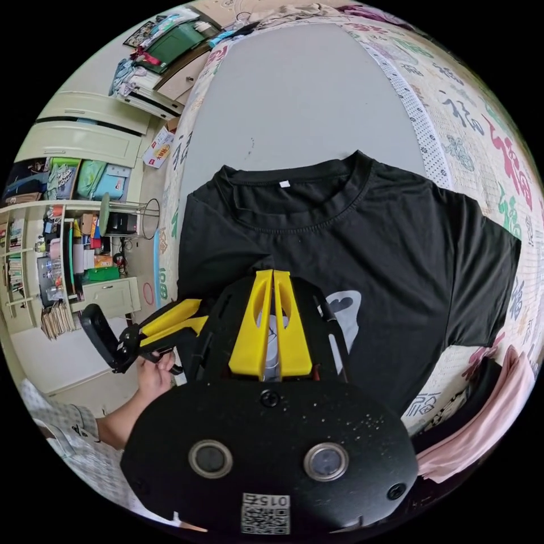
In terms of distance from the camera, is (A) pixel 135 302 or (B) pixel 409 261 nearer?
(B) pixel 409 261

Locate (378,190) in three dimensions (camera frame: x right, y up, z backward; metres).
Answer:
(0.117, 0.095, -0.140)

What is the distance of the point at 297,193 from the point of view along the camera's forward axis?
7.09 inches

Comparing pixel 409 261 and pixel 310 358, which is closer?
pixel 310 358

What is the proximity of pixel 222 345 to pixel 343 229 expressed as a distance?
0.528 feet

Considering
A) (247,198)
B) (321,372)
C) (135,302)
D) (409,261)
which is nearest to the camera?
(321,372)

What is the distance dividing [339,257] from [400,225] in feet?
0.258

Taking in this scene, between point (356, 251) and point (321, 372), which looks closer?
point (321, 372)

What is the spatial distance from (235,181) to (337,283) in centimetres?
19.7

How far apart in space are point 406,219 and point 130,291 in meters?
2.073

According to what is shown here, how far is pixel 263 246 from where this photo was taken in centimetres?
20.3

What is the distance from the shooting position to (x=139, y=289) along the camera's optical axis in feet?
4.560

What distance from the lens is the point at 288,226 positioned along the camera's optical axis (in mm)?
188

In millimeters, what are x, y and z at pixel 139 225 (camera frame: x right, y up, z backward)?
(-1347, 510, -1222)

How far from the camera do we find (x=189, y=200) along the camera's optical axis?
0.772ft

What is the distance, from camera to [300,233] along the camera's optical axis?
184 millimetres

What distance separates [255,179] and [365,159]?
0.145m

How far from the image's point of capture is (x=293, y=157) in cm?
17.9

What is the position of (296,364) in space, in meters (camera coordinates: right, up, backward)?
(0.009, -0.036, -0.060)

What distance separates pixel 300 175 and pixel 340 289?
0.487 feet

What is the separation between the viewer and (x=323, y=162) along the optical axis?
164 millimetres

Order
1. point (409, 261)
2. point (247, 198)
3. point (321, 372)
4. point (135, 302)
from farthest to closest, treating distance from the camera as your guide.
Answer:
1. point (135, 302)
2. point (247, 198)
3. point (409, 261)
4. point (321, 372)

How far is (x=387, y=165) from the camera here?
0.134 m
